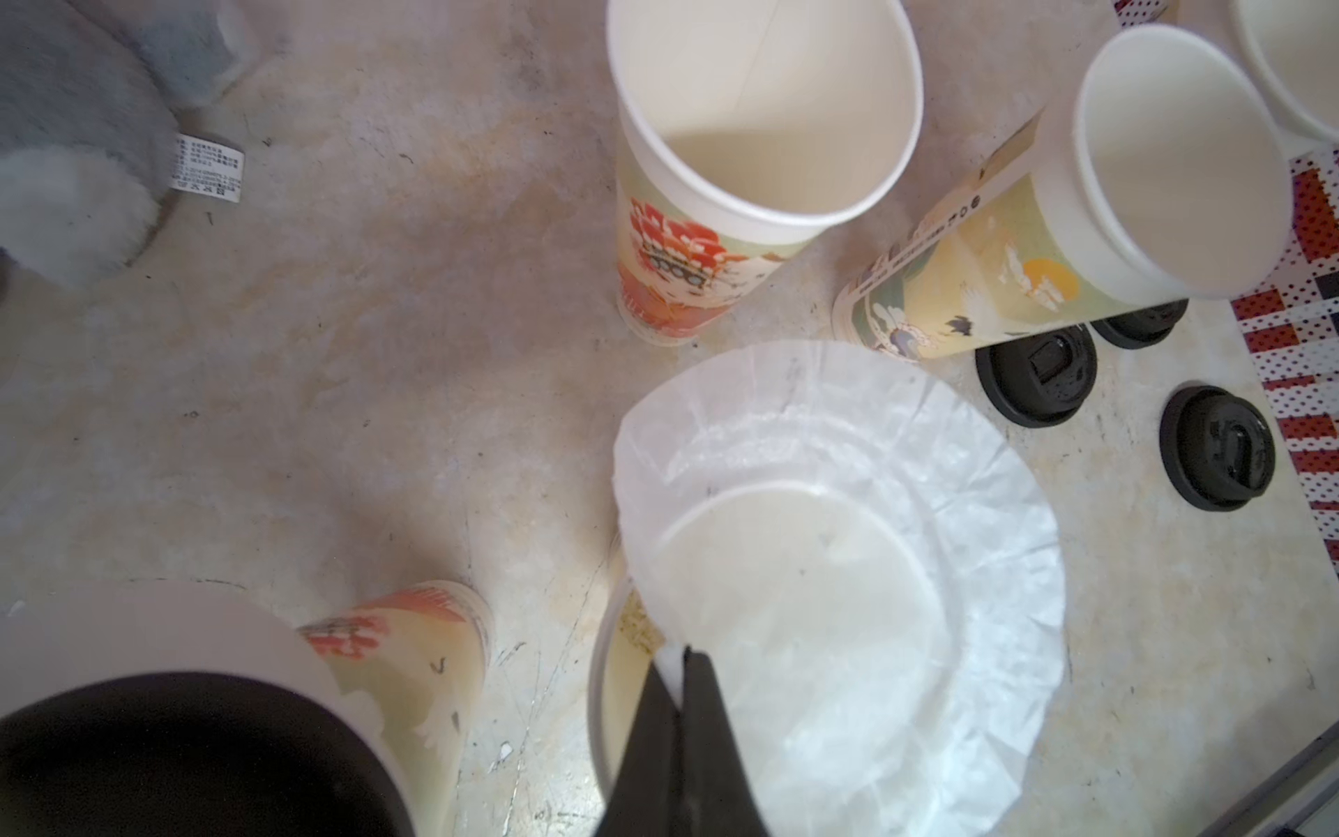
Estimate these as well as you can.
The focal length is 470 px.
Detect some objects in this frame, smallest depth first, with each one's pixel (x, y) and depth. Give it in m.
1. printed paper cup: [420, 653]; 0.148 m
2. printed paper cup: [1160, 175]; 0.187 m
3. black plastic cup lid: [1040, 381]; 0.320 m
4. black plastic cup lid: [1218, 450]; 0.344 m

